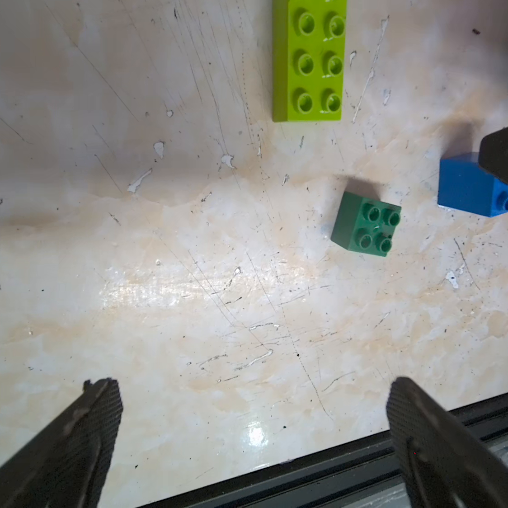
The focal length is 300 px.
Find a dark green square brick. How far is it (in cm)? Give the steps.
Location: (369, 218)
Endpoints: (336, 217), (393, 233)
Size in pixels = sqrt((393 - 336)^2 + (233 - 217)^2) = 59 px
Actual size: about 3.6 cm
Distance from the camera = focal length * actual size / size in pixels = 300 * 3.6 / 59 = 18.3 cm
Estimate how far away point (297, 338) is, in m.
0.212
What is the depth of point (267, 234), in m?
0.185
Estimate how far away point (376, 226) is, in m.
0.186
